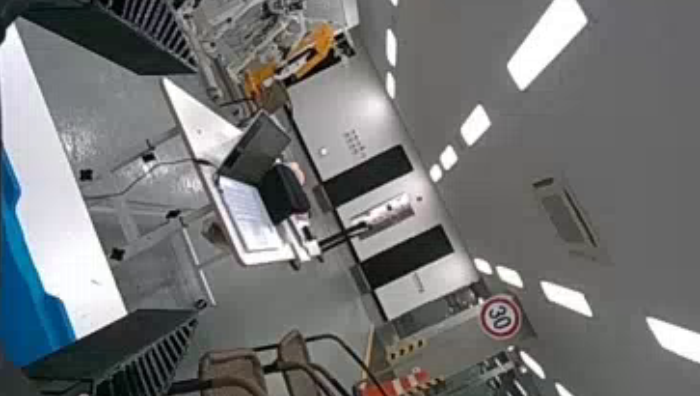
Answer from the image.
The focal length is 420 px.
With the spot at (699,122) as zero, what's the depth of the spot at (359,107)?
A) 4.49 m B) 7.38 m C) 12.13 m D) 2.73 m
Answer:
B
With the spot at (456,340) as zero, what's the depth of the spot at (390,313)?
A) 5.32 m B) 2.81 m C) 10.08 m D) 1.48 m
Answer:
B
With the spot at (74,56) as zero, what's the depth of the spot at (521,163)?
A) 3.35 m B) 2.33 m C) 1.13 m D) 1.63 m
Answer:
B
